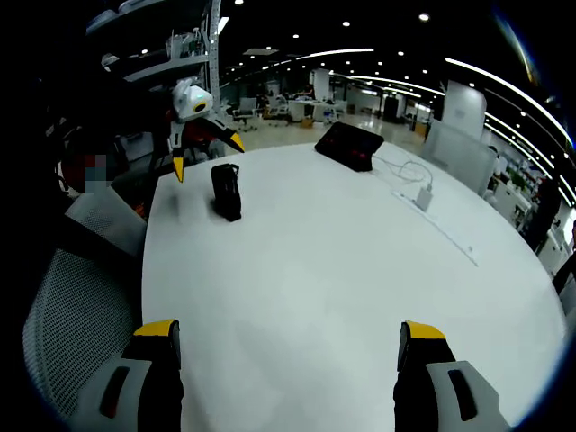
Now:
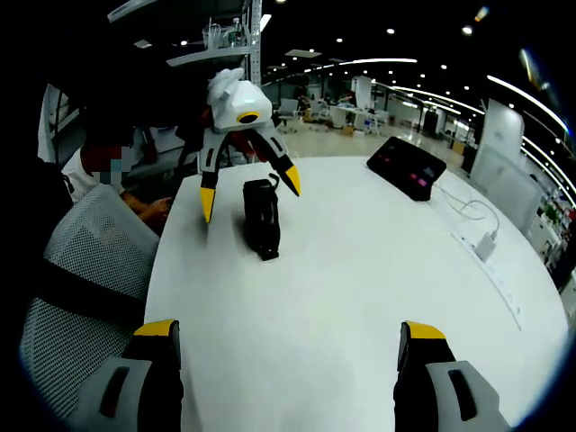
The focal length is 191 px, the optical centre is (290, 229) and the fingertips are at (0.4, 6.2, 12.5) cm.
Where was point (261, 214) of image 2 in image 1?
[225, 185]
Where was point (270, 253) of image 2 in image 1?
[234, 216]
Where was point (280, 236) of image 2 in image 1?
[241, 202]
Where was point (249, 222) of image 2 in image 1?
[217, 198]
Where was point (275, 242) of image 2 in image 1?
[238, 208]
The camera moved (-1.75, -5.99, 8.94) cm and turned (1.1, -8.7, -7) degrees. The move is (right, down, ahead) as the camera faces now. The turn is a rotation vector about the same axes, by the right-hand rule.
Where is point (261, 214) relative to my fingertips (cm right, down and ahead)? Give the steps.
Same point in image 1: (225, 185)
Lens distortion: too large to triangulate
Depth: about 25.0 cm
Right of the camera = (x - centre x) * depth / focal length = (261 - 290) * 25.0 / 191 = -3.8 cm
Down from the camera = (y - centre y) * depth / focal length = (214 - 229) * 25.0 / 191 = -2.0 cm
Offset = (right, down, depth) - fingertips = (-3.8, -2.0, 25.0) - (0.4, 6.2, 12.5) = (-4.2, -8.2, 12.5) cm
Between the fingers? no
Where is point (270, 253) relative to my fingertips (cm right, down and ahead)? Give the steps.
Same point in image 1: (234, 216)
Lens distortion: small
Corrected for the turn = (234, 216) rotated by (-1.1, 8.7, 7) degrees = (266, 215)
Shift in y = 215 - 253 = -38 px
Pixels from centre = 215 - 229 = -14 px
Depth = (focal length * move down - pixels from centre * move ahead) / shift = (191 * (-5.99) - (-14) * 8.94) / (-38) = (-1144.09 - (-125.16)) / (-38) = -1018.93 / (-38) = 26.8 cm
Right of the camera = (x - centre x) * depth / focal length = (270 - 290) * 26.8 / 191 = -2.8 cm
Down from the camera = (y - centre y) * depth / focal length = (253 - 229) * 26.8 / 191 = 3.4 cm
Offset = (right, down, depth) - fingertips = (-2.8, 3.4, 26.8) - (0.4, 6.2, 12.5) = (-3.2, -2.8, 14.3) cm
Between the fingers? no
